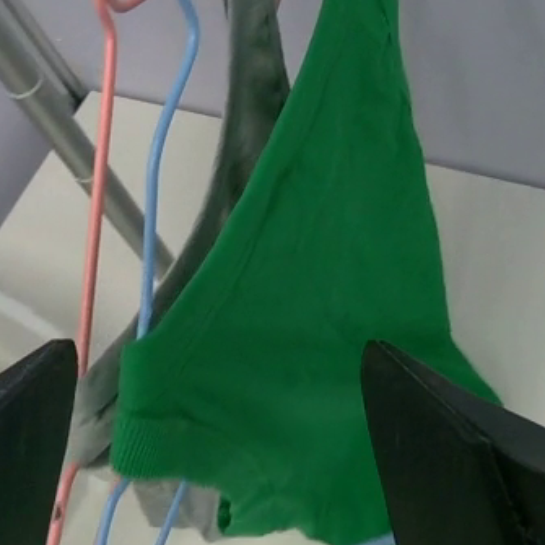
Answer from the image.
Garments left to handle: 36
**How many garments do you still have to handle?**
36 garments

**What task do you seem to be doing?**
I seem to be handling clothes that are hanging up.

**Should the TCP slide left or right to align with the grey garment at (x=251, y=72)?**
right

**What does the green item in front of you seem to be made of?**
Knitted fabric

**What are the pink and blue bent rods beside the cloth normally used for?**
They look like hangers, which are normally used for hanging up clothes.

